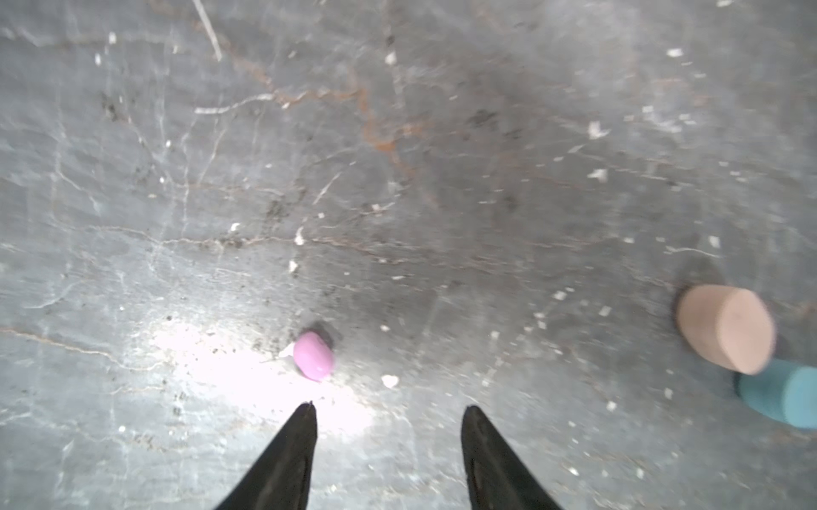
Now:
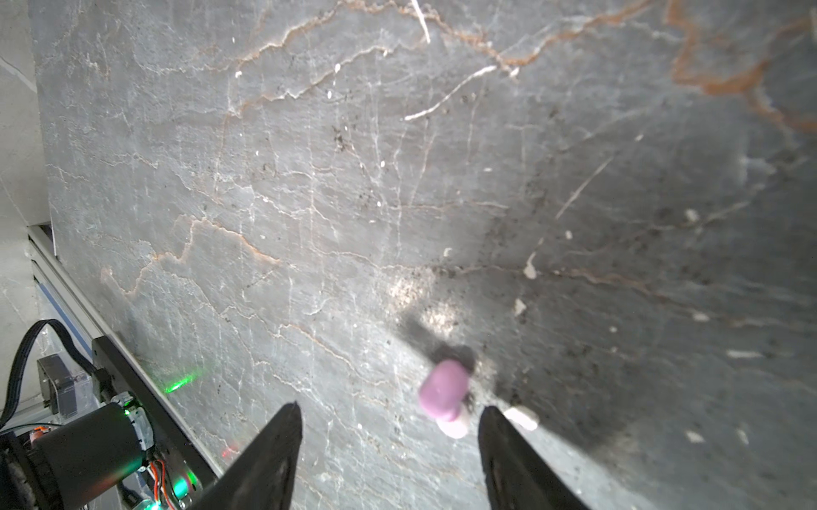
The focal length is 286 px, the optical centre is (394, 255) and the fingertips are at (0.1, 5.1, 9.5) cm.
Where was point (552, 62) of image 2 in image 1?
[308, 108]
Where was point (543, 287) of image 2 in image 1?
[307, 251]
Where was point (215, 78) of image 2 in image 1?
out of view
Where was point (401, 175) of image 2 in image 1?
[189, 157]
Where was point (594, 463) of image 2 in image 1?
[341, 365]
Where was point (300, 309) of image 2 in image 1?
[17, 303]
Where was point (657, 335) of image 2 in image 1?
[366, 273]
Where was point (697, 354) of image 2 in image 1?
[382, 281]
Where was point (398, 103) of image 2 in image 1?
[188, 96]
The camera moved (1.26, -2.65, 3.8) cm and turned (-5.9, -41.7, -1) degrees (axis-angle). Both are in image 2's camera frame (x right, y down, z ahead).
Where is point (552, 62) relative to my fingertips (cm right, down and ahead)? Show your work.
Same point in image 1: (308, 108)
Lens distortion: small
Without the rotation = (308, 108) rotated by (5.9, 41.7, 1) degrees = (532, 57)
Disparity in x = 532 − 552 = -20 px
Pixels from centre = 532 − 394 = 138 px
Depth = (focal length × move right − pixels from centre × move ahead) / disparity = (286 × 1.26 − 138 × 3.8) / (-20) = (360.36 − 524.4) / (-20) = -164.04 / (-20) = 8.2 cm
Right of the camera ≈ 4.6 cm
Down from the camera ≈ -5.2 cm
Offset = (right, down, depth) − fingertips = (4.6, -5.2, 8.2) − (0.1, 5.1, 9.5) = (4.5, -10.3, -1.3) cm
Would closing now pinch that exact spot? no
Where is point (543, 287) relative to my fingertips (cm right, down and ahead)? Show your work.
Same point in image 1: (307, 251)
Lens distortion: small
Without the rotation = (307, 251) rotated by (5.9, 41.7, 1) degrees = (527, 219)
Disparity in y = 219 − 287 = -68 px
Pixels from centre = 219 − 255 = -36 px
Depth = (focal length × move down − pixels from centre × move ahead) / disparity = (286 × (-2.65) − (-36) × 3.8) / (-68) = (-757.9 − (-136.8)) / (-68) = -621.1 / (-68) = 9.1 cm
Right of the camera = (x − centre x) × depth / focal length = (543 − 394) × 9.1 / 286 = 4.7 cm
Down from the camera = (y − centre y) × depth / focal length = (287 − 255) × 9.1 / 286 = 1.0 cm
Offset = (right, down, depth) − fingertips = (4.7, 1.0, 9.1) − (0.1, 5.1, 9.5) = (4.6, -4.1, -0.4) cm
Would closing now pinch that exact spot? no
